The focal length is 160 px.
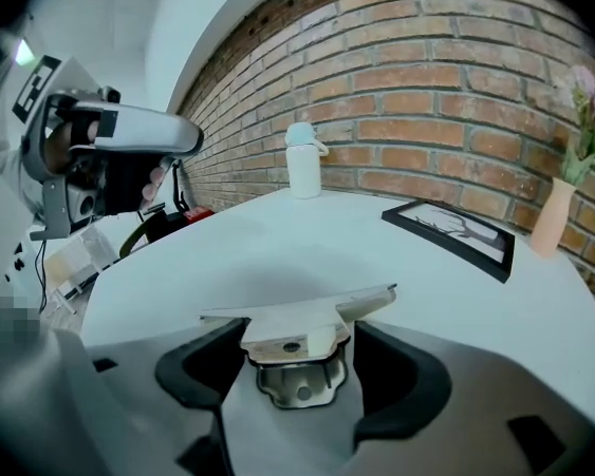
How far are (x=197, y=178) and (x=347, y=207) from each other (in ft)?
4.78

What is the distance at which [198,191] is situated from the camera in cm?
138.1

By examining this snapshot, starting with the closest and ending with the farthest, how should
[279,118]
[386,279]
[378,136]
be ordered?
[386,279] < [378,136] < [279,118]

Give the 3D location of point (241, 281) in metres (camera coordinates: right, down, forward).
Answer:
(-0.061, 0.047, 0.166)

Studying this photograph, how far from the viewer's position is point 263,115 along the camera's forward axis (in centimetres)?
47.7

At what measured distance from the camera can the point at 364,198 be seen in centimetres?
35.7

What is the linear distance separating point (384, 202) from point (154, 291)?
0.44m

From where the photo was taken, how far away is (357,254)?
7.15 inches

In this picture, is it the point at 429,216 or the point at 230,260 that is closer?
the point at 230,260

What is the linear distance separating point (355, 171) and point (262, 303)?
37.3 centimetres

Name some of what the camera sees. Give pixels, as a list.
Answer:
- clip (298, 319)

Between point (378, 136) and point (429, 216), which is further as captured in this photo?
point (378, 136)

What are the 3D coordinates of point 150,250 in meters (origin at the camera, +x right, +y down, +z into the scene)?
(-0.296, 0.025, 0.255)

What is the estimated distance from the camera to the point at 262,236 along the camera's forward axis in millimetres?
248

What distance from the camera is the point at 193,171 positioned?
4.099 ft

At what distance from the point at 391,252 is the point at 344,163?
0.976 ft

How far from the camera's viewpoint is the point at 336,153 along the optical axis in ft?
1.26

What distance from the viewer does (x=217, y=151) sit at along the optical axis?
803 millimetres
